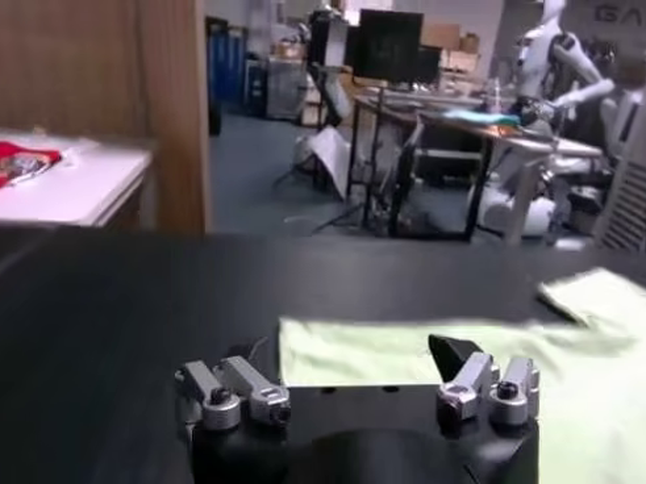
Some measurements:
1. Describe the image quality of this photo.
The photo is somewhat blurry and low in resolution, especially in the background.
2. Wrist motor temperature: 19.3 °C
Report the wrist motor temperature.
19.3 °C
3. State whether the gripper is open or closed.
The gripper looks open, with a wide gap between its two sides.
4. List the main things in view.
Gripper, black table, pale green cloth, white table with a red item, wooden panel, monitor, cluttered desk, white humanoid robot
5. camera distance: point (558, 320) less than the spot at (596, 368)?
no
